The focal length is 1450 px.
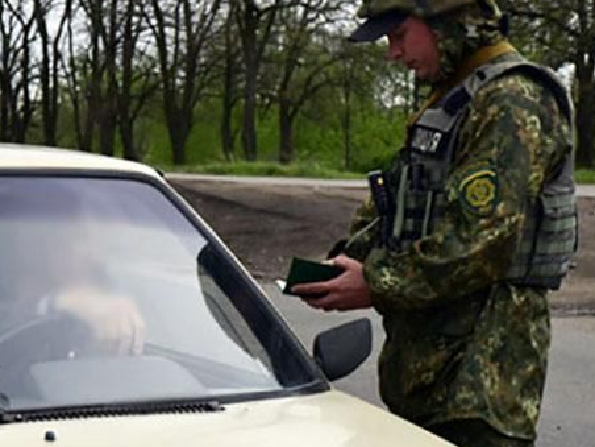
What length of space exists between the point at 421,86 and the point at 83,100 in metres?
59.5

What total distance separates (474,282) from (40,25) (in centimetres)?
4788

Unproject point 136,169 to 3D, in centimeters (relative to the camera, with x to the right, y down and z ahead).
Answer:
(-40, -14, 362)

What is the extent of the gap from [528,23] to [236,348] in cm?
3472

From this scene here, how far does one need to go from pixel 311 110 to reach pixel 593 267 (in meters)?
37.7

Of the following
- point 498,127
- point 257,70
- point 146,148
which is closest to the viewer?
point 498,127

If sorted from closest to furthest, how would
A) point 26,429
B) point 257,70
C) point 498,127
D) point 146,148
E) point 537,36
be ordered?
point 26,429
point 498,127
point 537,36
point 257,70
point 146,148

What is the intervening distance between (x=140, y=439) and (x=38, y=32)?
162 ft

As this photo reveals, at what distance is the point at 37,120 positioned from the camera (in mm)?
62329

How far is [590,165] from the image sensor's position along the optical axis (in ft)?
129

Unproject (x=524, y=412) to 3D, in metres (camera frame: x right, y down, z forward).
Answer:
(0.55, 0.45, 3.50)

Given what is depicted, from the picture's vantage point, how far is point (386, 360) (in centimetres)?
375

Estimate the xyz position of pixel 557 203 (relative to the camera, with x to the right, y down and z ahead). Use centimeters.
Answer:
(64, -5, 356)

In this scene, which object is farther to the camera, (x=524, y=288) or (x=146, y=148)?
(x=146, y=148)

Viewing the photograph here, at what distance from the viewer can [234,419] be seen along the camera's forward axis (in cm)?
290

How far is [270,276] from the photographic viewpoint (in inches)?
648

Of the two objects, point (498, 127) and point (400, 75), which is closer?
point (498, 127)

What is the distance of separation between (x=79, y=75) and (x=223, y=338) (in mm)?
56005

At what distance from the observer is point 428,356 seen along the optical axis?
360 cm

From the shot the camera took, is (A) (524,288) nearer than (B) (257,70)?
Yes

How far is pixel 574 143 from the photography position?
12.0 ft

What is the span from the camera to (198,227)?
3549 millimetres

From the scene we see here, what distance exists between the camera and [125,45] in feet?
156
